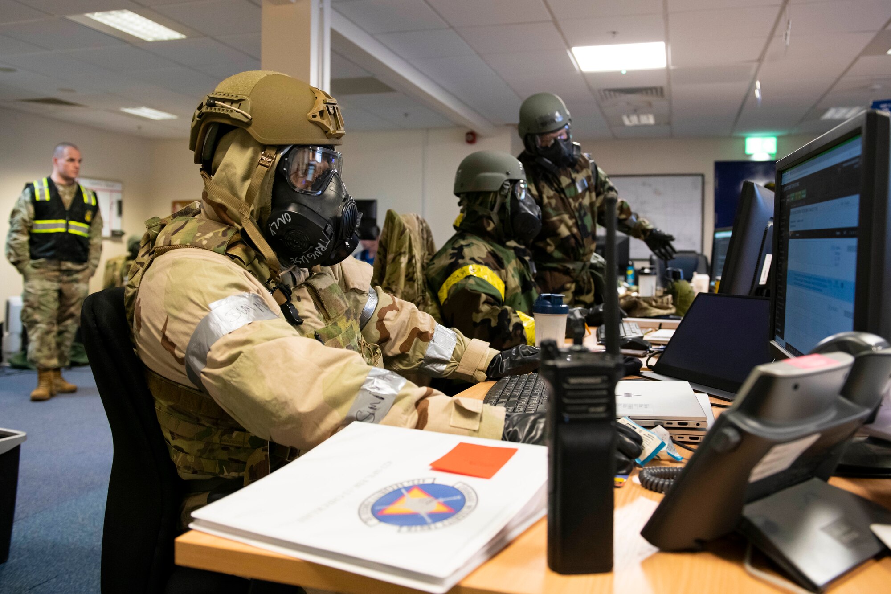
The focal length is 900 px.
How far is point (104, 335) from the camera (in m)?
1.239
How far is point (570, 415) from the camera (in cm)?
83.3
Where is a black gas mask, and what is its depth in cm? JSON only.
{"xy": [312, 209], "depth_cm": 142.9}
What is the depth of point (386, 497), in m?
0.932
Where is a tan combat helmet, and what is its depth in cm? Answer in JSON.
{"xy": [256, 153], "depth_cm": 141.5}
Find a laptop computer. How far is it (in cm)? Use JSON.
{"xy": [717, 344], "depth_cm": 153.2}
